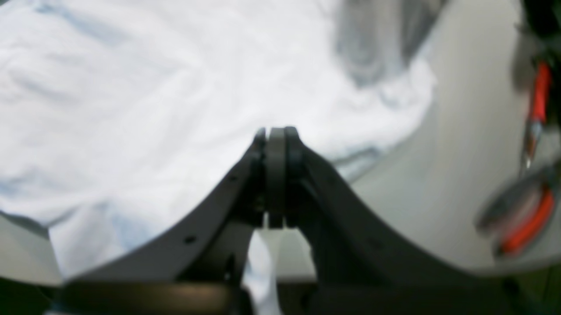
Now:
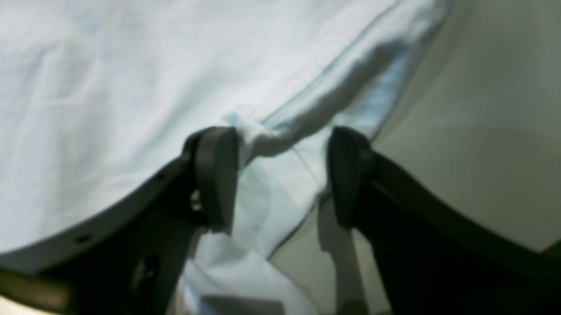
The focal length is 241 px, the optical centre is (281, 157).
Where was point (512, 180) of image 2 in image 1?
[396, 231]
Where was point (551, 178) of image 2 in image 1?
[415, 237]
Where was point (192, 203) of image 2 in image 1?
on the gripper
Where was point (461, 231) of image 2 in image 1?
on the gripper
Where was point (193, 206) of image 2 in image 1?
on the gripper
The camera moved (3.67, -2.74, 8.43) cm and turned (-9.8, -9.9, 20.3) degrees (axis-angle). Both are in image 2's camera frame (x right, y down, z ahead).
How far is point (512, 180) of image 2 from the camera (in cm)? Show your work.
Match in image 1: (396, 231)
Lens distortion: small
With the camera's turn undone = (396, 231) rotated by (9.8, 9.9, -20.3) degrees = (462, 139)
Disparity in x = 462 - 512 = -50 px
Pixels from centre = 462 - 281 = 181 px
Depth = (focal length * move right - pixels from centre * move ahead) / disparity = (241 * 3.67 - 181 * 8.43) / (-50) = (884.47 - 1525.83) / (-50) = -641.36 / (-50) = 12.8 cm
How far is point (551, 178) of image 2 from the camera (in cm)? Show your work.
Match in image 1: (415, 237)
Lens distortion: too large to triangulate
Estimated depth ~ 12.1 cm
